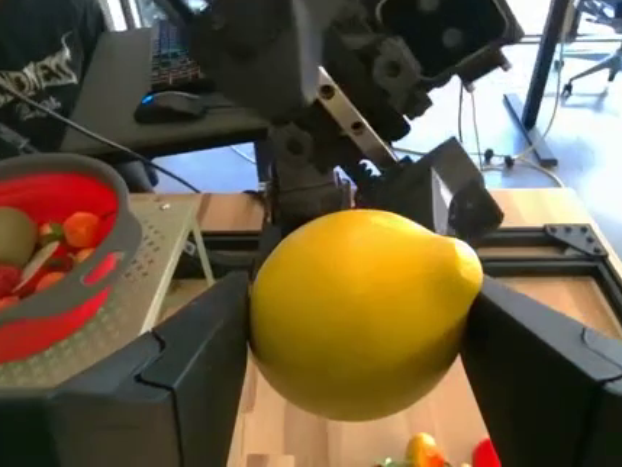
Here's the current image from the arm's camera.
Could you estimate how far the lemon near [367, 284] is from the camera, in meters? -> Its depth is about 0.079 m.
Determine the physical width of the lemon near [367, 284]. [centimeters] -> Best guess: 4.0 cm.
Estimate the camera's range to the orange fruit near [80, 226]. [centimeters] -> Somewhere near 39.2 cm.
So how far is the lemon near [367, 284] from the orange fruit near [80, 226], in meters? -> Straight line: 0.374 m.
